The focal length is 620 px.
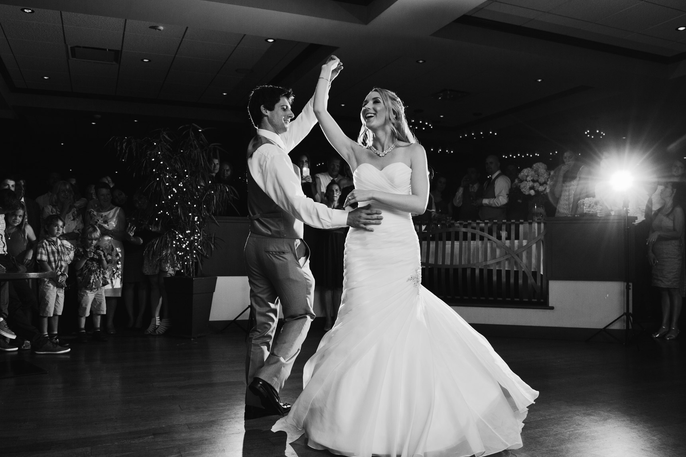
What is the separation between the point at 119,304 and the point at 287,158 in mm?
5159

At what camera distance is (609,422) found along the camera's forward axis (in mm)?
3264

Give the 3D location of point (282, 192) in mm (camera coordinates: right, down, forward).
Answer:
(-292, -173, 3025)

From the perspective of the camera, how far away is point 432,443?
2.56 metres

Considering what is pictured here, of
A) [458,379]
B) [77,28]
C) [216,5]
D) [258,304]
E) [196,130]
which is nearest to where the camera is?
[458,379]

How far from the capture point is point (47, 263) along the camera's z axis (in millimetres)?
5738

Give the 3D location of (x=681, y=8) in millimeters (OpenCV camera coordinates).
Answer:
(3707, -2412, 6743)

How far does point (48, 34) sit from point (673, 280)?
7.82 m

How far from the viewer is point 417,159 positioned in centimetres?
302

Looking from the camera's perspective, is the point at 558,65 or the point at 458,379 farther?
the point at 558,65

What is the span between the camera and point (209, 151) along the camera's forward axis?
6681 mm

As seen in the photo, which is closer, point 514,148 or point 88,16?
point 88,16

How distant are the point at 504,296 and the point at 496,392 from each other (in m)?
4.26

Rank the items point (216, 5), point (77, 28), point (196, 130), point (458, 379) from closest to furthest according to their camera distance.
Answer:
point (458, 379)
point (216, 5)
point (77, 28)
point (196, 130)

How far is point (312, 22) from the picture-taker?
6.77 m

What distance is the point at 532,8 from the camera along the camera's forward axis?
272 inches

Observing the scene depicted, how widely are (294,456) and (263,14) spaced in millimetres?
5077

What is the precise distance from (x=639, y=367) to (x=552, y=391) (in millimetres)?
1324

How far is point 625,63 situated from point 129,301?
7.08 m

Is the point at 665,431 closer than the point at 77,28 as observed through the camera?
Yes

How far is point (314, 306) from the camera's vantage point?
7.62m

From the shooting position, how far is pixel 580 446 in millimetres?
2851

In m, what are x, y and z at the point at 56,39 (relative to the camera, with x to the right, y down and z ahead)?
(-3.59, -2.36, 7.90)
